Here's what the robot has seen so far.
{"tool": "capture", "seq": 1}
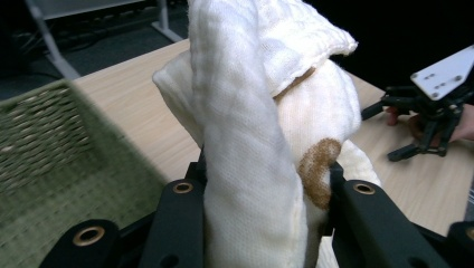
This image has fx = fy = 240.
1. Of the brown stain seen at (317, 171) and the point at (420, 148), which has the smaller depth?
The brown stain seen at (317, 171)
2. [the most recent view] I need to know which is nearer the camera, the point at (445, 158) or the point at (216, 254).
The point at (216, 254)
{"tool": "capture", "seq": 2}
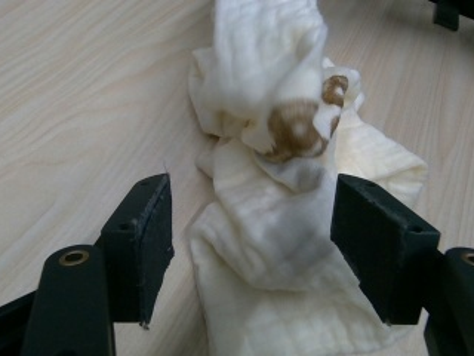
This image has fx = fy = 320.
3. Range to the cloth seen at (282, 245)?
10.3 centimetres
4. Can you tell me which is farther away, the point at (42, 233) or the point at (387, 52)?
The point at (387, 52)
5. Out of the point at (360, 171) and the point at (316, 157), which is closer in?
The point at (316, 157)
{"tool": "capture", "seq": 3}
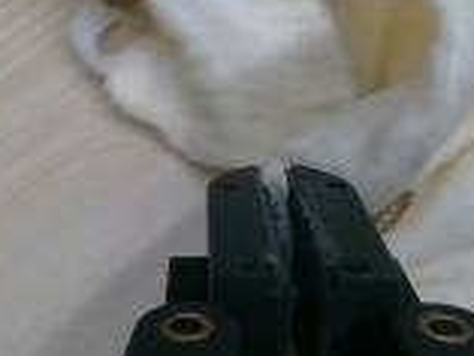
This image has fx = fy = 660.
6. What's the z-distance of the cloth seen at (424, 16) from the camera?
12.2 centimetres
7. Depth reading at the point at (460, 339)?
7.1 centimetres
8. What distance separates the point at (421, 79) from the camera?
11.8 centimetres
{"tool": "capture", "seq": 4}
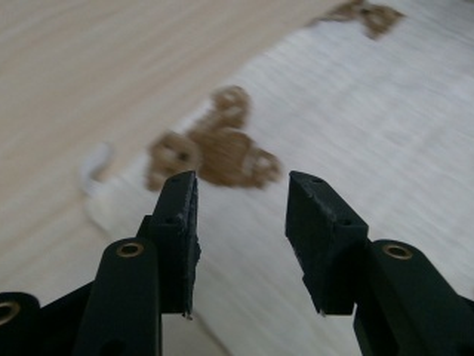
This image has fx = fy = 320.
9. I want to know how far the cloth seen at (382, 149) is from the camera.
18.5 centimetres
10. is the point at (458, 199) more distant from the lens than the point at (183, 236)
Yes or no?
Yes
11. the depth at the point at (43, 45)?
21.4 centimetres
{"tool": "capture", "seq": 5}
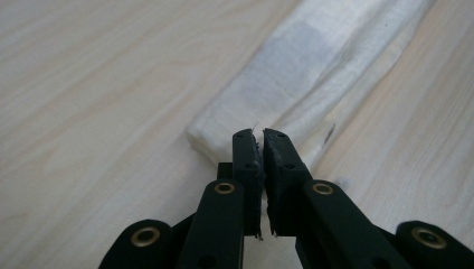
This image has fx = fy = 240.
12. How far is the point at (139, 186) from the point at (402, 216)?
14.5 centimetres
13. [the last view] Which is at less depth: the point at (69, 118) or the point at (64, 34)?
The point at (69, 118)
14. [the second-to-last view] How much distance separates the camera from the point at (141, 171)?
17.3 centimetres
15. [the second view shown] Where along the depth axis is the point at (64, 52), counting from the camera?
18.6 centimetres
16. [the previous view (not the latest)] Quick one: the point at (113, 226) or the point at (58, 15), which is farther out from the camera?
The point at (58, 15)
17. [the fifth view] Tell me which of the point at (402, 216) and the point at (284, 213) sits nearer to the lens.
The point at (284, 213)
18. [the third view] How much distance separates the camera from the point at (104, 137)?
16.8 centimetres
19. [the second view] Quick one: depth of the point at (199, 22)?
22.6 centimetres
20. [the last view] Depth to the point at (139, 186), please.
13.8 centimetres
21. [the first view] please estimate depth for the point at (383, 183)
36.4 centimetres
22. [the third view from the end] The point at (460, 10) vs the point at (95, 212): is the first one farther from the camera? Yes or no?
No
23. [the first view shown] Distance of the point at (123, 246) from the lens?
6.4 centimetres
